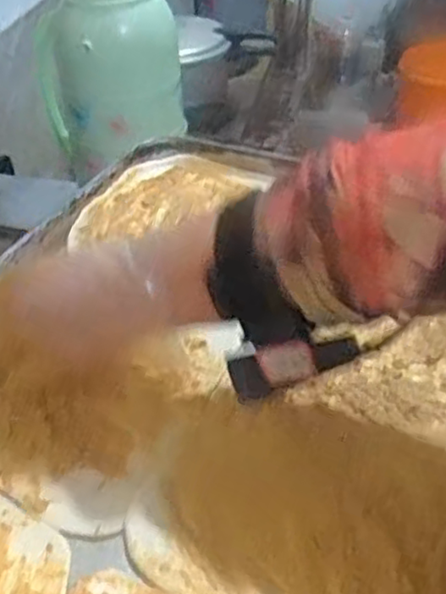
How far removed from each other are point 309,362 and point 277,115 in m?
2.182

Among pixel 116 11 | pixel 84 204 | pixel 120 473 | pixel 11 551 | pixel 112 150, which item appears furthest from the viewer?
pixel 112 150

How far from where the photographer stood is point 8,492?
0.370 meters

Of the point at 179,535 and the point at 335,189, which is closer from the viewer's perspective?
the point at 335,189

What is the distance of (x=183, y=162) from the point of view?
658mm

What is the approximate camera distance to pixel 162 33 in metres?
0.822

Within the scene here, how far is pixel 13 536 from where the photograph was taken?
35.0cm

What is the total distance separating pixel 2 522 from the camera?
0.356m

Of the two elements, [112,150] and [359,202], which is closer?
[359,202]

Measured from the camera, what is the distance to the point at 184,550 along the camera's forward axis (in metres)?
0.345

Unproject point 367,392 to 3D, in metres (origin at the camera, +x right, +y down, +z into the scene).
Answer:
(0.092, 0.061, 0.432)

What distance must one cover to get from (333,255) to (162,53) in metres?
0.600

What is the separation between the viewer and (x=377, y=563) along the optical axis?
34.3cm

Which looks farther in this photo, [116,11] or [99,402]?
[116,11]

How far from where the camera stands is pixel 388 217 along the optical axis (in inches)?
11.90

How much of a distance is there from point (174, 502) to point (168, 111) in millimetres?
610

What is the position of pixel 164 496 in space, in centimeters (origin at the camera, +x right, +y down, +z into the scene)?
(-3.3, 11.1, 36.9)

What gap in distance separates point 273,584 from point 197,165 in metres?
0.423

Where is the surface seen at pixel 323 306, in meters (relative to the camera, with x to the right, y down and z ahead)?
(0.049, 0.005, 0.332)

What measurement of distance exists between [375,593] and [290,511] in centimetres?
6.0

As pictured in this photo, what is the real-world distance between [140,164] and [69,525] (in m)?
0.392

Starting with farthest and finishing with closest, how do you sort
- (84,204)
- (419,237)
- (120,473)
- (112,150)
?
(112,150) > (84,204) > (120,473) > (419,237)

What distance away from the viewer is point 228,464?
1.265 feet
